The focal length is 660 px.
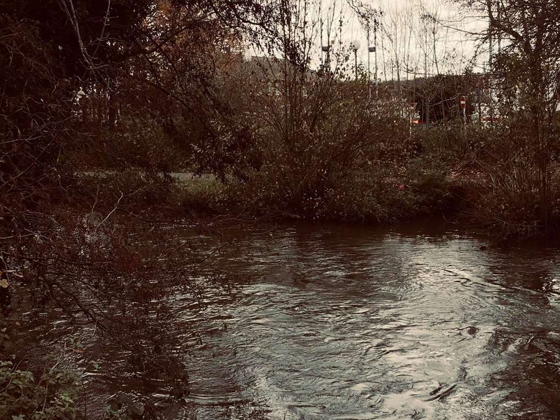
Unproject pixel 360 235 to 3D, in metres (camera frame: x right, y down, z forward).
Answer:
(1.93, 0.62, 15.97)

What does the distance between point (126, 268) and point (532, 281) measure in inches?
311

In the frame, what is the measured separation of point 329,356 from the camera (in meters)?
7.90

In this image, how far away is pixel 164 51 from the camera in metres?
10.1

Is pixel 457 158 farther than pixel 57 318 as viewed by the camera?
Yes

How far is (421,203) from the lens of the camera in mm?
18306

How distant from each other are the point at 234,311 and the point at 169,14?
7.28 metres

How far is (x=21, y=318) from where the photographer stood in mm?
6767

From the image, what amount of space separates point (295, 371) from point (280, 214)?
10259 mm

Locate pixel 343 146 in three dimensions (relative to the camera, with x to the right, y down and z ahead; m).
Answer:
(1.65, -1.64, 17.10)

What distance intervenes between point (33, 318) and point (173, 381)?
246 cm

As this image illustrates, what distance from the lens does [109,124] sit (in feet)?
28.2

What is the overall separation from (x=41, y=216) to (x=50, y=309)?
4006 millimetres

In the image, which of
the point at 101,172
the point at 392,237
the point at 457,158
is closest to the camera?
the point at 101,172

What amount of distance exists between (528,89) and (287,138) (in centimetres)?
619

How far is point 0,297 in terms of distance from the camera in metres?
7.53

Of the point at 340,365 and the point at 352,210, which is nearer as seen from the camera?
the point at 340,365

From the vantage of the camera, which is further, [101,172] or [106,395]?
[101,172]

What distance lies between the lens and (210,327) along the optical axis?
902 cm

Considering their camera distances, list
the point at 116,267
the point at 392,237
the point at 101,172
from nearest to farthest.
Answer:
the point at 116,267, the point at 101,172, the point at 392,237

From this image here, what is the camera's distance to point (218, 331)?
8.82 meters

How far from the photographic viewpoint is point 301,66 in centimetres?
1095

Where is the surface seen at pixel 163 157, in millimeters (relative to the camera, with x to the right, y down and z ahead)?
(-2113, -965, 12138)
